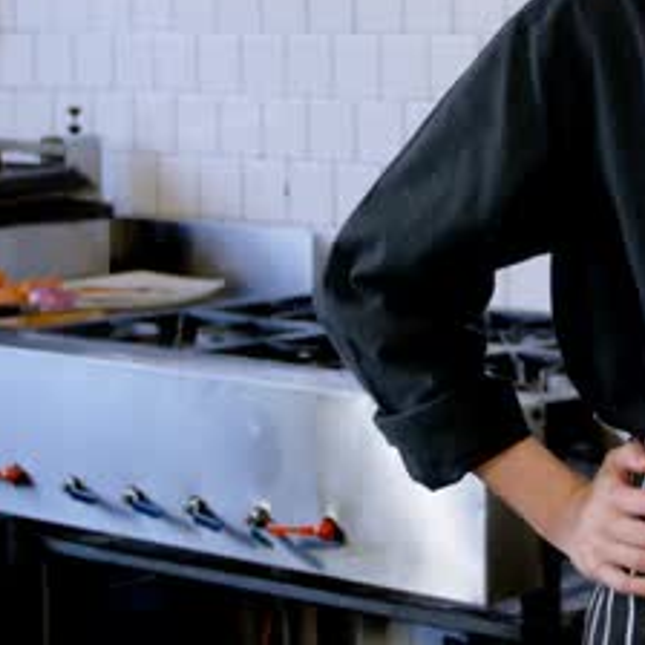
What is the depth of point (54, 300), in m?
4.465
